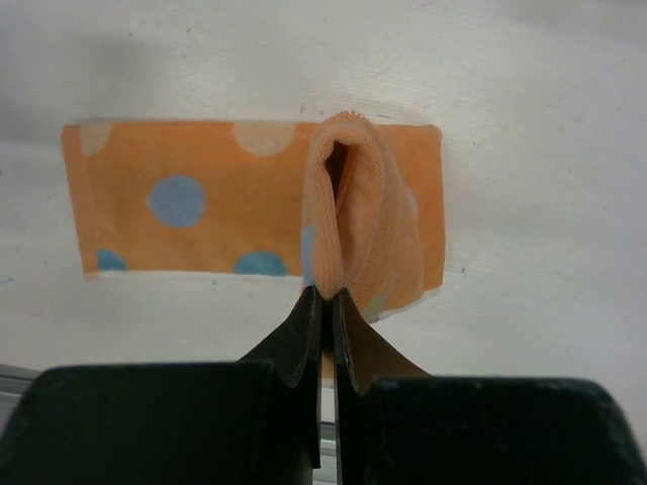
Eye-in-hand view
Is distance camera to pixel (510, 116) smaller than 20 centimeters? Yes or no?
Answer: No.
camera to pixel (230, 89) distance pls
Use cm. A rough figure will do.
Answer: 30 centimeters.
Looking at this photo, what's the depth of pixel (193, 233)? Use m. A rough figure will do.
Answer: 0.32 meters.
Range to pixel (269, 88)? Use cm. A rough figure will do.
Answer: 30 centimeters.
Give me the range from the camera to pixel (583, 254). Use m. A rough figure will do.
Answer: 0.33 meters.
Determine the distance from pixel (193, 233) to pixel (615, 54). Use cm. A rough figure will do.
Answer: 35 centimeters.
